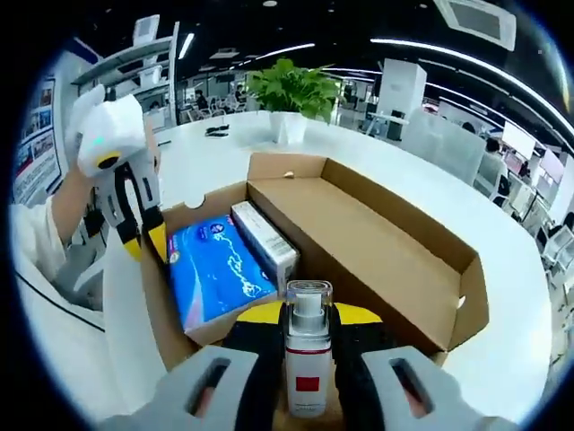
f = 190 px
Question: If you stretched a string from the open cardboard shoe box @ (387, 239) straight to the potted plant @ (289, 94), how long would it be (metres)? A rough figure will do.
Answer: Approximately 0.57 metres.

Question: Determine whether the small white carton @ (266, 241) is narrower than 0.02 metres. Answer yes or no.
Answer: No.

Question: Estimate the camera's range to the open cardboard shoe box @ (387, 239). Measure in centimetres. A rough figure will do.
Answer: Approximately 21 centimetres.

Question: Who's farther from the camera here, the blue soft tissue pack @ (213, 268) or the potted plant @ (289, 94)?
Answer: The potted plant.

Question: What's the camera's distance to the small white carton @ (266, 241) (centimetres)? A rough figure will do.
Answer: Approximately 20 centimetres.

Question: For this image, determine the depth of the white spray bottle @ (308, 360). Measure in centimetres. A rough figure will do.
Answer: Approximately 8 centimetres.

